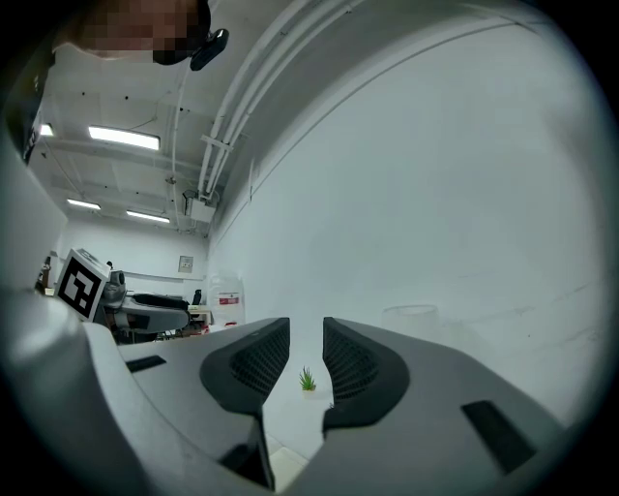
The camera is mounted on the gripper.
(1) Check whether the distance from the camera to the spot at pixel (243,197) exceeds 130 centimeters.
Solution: yep
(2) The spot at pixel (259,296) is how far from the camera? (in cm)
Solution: 102.5 centimeters
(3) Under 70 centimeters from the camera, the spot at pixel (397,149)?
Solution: yep
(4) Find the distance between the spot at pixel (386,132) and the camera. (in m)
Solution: 0.445 meters
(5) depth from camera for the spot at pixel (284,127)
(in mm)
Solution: 1284 millimeters
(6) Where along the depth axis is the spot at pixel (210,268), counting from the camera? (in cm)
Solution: 379.1 centimeters
